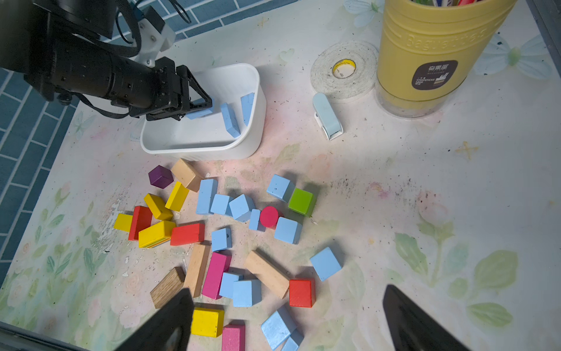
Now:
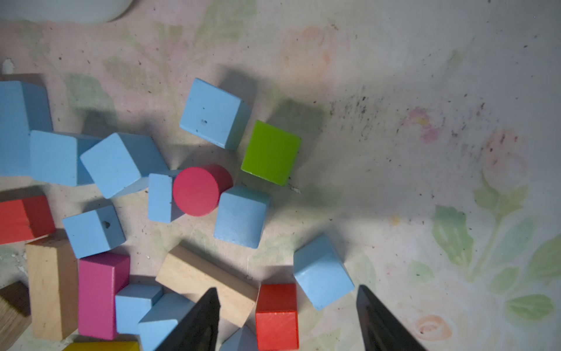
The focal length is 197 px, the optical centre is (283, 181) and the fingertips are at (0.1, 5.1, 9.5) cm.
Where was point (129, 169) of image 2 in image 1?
[245, 207]
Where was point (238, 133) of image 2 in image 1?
[288, 194]
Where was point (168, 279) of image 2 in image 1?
[248, 265]
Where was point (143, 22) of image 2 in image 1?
[257, 157]
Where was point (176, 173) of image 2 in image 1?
[262, 209]
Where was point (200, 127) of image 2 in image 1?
[274, 190]
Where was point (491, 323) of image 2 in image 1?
[460, 326]
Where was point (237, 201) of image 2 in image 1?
[286, 220]
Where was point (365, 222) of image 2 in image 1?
[353, 241]
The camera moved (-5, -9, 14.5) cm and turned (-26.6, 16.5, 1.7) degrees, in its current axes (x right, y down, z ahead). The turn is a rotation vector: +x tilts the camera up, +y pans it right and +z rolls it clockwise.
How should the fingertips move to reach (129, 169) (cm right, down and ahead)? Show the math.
In image 1: (245, 207)
Lens distortion: small, but non-square pixels can throw off triangulation
Depth by eye: about 12.4 cm
Right of the camera = (x - centre x) * depth / focal length = (129 - 283) * 12.4 / 197 = -9.7 cm
Down from the camera = (y - centre y) * depth / focal length = (169 - 181) * 12.4 / 197 = -0.8 cm
From the fingertips = (right, down, depth) - fingertips = (-9.7, -0.8, 12.4) - (0.1, 5.1, 9.5) = (-9.8, -5.9, 2.9) cm
Between the fingers? no
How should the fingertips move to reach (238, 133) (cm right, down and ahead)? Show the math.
In image 1: (288, 194)
Lens distortion: small, but non-square pixels can throw off triangulation
Depth by eye: about 13.5 cm
Right of the camera: about -3.1 cm
Down from the camera: about -3.1 cm
From the fingertips = (right, down, depth) - fingertips = (-3.1, -3.1, 13.5) - (0.1, 5.1, 9.5) = (-3.2, -8.2, 4.0) cm
Between the fingers? no
